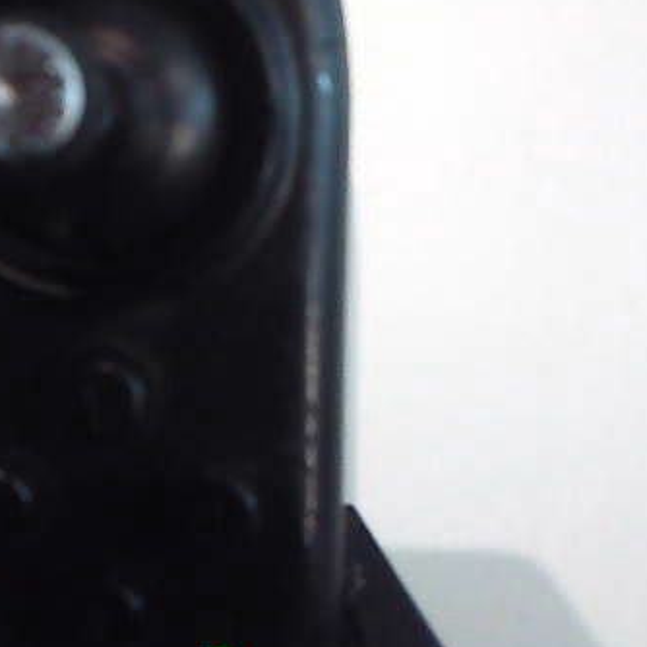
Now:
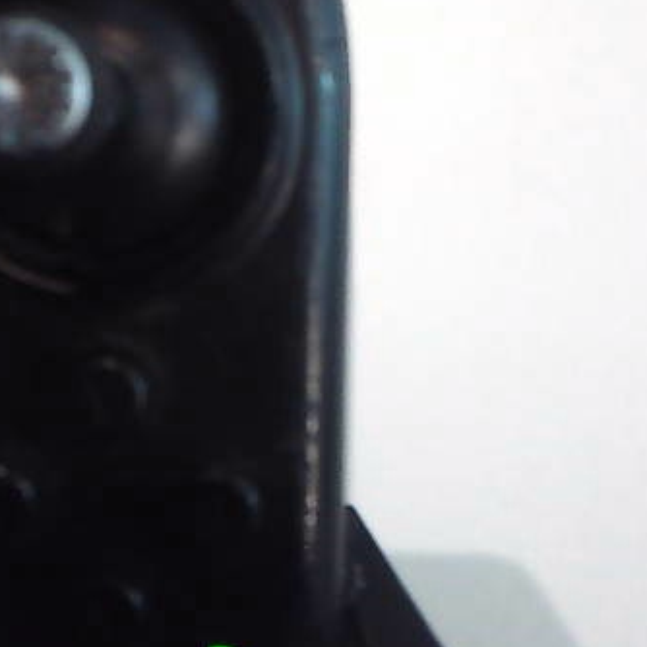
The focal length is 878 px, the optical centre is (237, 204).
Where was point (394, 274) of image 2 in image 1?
[399, 269]
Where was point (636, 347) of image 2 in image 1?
[645, 341]
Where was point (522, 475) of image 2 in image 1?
[531, 471]
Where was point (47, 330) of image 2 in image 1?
[50, 326]
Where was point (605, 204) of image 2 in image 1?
[612, 197]
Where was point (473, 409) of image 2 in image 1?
[481, 405]
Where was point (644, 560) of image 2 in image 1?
out of view
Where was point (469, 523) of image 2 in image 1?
[478, 521]
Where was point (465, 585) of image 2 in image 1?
[475, 583]
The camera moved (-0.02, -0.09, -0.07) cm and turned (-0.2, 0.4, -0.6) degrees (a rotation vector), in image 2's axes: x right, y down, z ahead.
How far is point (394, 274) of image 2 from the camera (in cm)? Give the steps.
Match in image 1: (399, 269)
Lens distortion: small
Corrected for the turn = (399, 269) rotated by (0.2, -0.4, 0.6) degrees = (392, 267)
Parallax in y = 267 - 274 = -7 px, too small to triangulate
Depth by eye: about 11.6 cm
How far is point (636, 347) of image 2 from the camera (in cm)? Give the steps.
Match in image 1: (645, 341)
Lens distortion: small
Corrected for the turn = (645, 341) rotated by (0.2, -0.4, 0.6) degrees = (636, 342)
Parallax in y = 342 - 347 = -5 px, too small to triangulate
Depth by eye: about 11.5 cm
